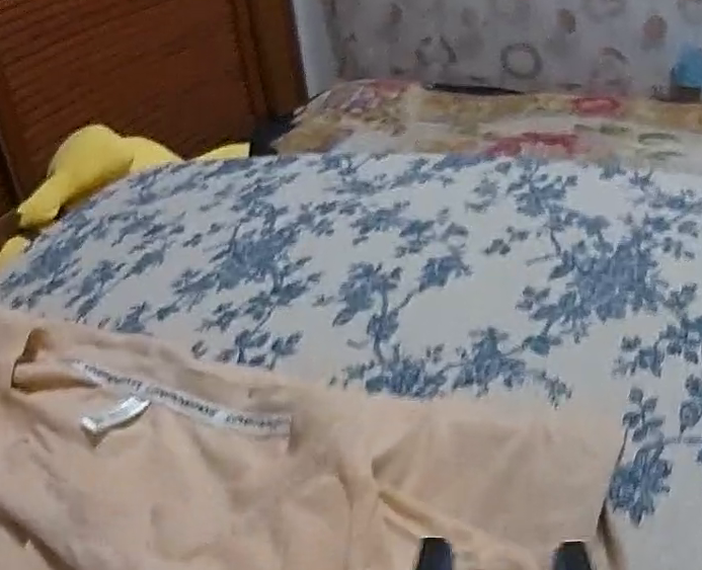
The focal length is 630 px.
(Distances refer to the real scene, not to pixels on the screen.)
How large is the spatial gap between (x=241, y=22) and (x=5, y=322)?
1.230 m

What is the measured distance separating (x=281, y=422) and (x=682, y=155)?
3.692ft

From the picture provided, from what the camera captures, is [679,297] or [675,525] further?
[679,297]

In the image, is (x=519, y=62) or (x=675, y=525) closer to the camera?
(x=675, y=525)

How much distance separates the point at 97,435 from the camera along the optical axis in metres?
0.277

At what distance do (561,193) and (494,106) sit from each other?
1127mm

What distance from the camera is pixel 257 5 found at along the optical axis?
1.465 m

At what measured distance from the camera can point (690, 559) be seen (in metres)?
0.166

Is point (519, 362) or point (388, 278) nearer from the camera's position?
point (519, 362)

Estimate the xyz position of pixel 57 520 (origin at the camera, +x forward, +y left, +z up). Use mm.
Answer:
(222, 124, -87)

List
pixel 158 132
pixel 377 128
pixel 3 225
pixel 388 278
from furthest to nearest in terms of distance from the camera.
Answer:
pixel 377 128 → pixel 158 132 → pixel 3 225 → pixel 388 278

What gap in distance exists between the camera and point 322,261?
15.19 inches

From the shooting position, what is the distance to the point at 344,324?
12.75 inches

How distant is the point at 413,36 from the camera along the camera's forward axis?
2.223 meters

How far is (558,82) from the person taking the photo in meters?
2.041

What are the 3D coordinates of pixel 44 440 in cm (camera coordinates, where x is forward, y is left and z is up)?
(28.3, 15.9, -6.9)

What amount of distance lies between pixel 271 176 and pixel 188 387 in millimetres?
282

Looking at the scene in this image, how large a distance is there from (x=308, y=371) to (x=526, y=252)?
0.467 ft

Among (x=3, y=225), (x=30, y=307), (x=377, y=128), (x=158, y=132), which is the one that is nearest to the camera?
(x=30, y=307)

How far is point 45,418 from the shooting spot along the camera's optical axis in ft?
0.978

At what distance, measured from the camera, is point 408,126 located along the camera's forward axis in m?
1.438

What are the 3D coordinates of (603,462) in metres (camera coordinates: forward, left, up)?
(0.184, -0.081, -0.057)

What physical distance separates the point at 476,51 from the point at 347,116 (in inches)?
35.60
